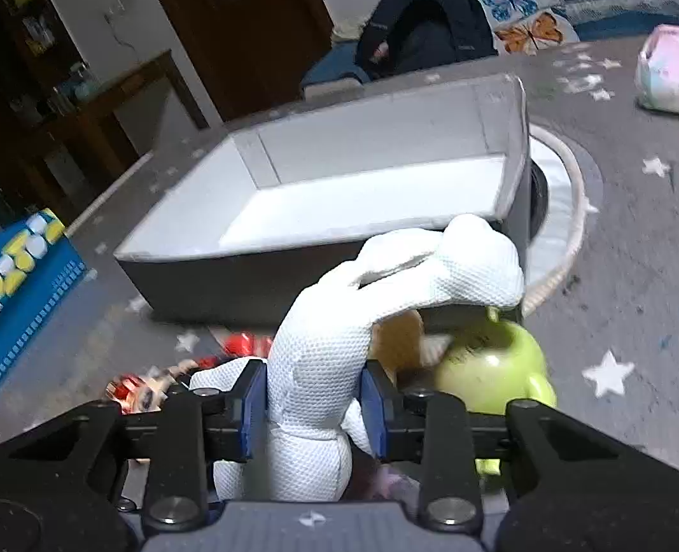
Input: Which is the far one, pixel (x=527, y=32) or the green toy at (x=494, y=367)?
Output: pixel (x=527, y=32)
Input: In this picture, how far from the camera is pixel (x=159, y=286)? Give it in inches. Roughly is fine. Just the number.
Output: 12
Input: Who's farther from the camera here, pixel (x=553, y=73) or pixel (x=247, y=476)?
Output: pixel (x=553, y=73)
